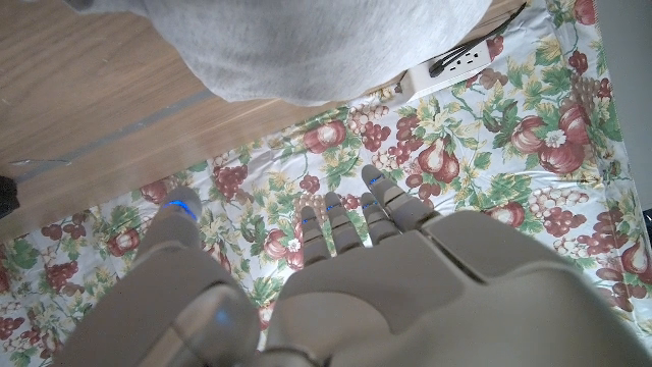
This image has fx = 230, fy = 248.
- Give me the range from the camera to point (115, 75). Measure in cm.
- Roughly 18.1 centimeters.
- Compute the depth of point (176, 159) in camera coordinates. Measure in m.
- Roughly 0.455 meters.
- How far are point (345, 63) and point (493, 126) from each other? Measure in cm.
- Roughly 44.3 centimeters.
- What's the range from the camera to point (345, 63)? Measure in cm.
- Roughly 14.1 centimeters.
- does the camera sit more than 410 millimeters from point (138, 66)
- No.
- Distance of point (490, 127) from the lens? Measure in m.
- Roughly 0.447 meters.
